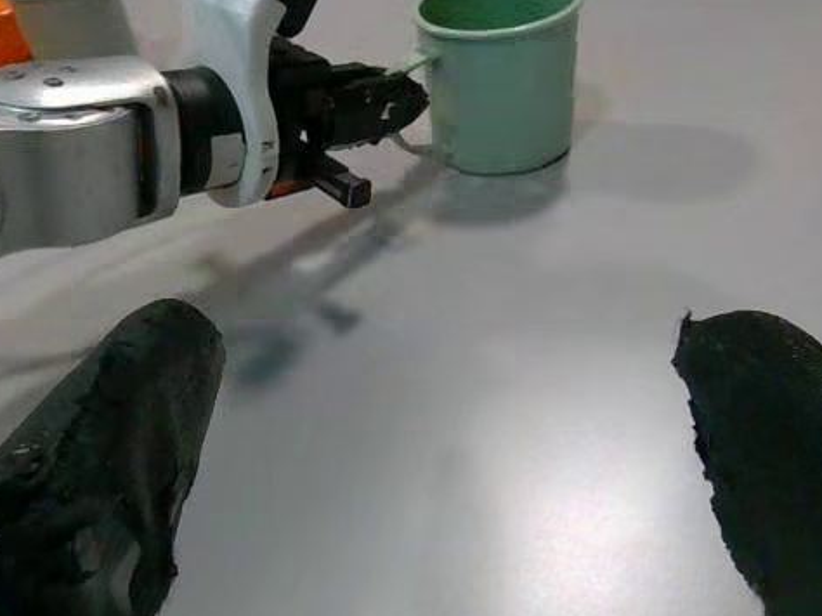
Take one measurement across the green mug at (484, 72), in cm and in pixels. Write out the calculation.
Real size ≈ 7.2 cm
Edges: (427, 72), (573, 72)
Apparent size = 573 - 427 = 146 px
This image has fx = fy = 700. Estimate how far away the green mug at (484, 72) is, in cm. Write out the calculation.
Distance = focal length * real size / apparent size = 700 * 7.2 / 146 = 34.5 cm
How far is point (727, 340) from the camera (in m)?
0.09
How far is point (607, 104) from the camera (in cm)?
40.3
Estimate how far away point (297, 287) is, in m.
0.31
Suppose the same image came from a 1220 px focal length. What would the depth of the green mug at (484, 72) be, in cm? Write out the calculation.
Distance = focal length * real size / apparent size = 1220 * 7.2 / 146 = 60.2 cm
